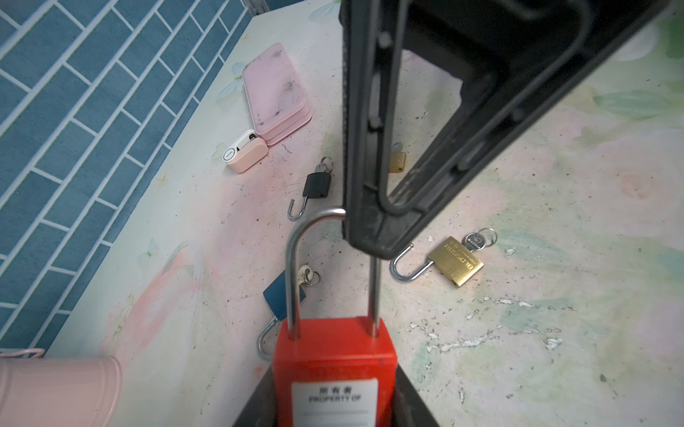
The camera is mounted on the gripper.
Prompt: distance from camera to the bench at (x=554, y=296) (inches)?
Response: Around 7.0 in.

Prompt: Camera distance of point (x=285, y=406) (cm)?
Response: It's 7.5 cm away.

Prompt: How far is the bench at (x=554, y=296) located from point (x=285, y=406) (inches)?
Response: Best guess: 8.2 in.

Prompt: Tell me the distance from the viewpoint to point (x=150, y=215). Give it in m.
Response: Close to 0.427 m.

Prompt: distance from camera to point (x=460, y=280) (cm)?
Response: It's about 19.8 cm away.

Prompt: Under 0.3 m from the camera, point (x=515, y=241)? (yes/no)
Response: Yes

